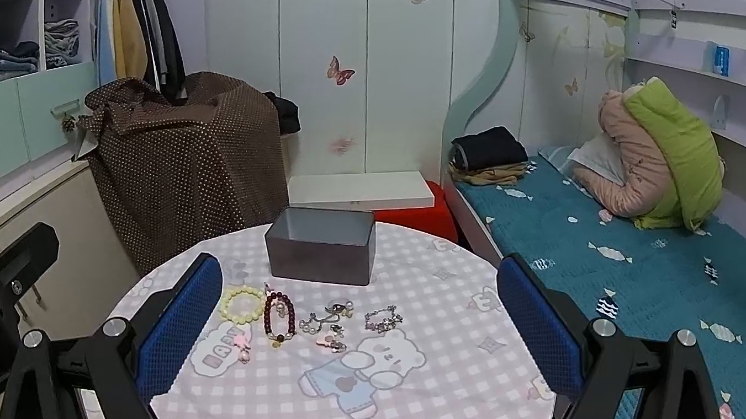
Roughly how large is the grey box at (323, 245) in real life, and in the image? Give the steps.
True span ≈ 14.7 cm
Edge pixels: (265, 242), (374, 249)
Span in the image = √((374 - 265)² + (249 - 242)²) = 109 px
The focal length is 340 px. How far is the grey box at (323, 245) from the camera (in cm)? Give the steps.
Distance from the camera = focal length × true span / span in the image = 340 × 14.7 / 109 = 45.9 cm
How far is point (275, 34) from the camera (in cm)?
143.4
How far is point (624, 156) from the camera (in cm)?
105.4
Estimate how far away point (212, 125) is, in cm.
82.3
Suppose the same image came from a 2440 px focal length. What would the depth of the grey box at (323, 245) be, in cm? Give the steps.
Distance from the camera = focal length × true span / span in the image = 2440 × 14.7 / 109 = 329.1 cm
